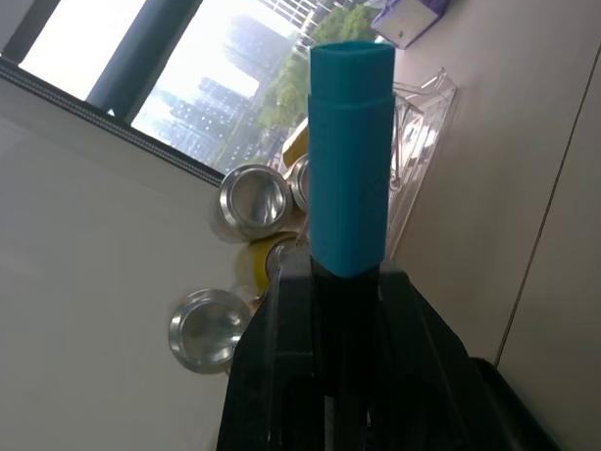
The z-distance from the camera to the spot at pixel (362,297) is 7.1 cm.
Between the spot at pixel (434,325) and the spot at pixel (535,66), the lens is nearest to the spot at pixel (434,325).
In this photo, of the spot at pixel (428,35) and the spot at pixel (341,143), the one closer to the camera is the spot at pixel (341,143).
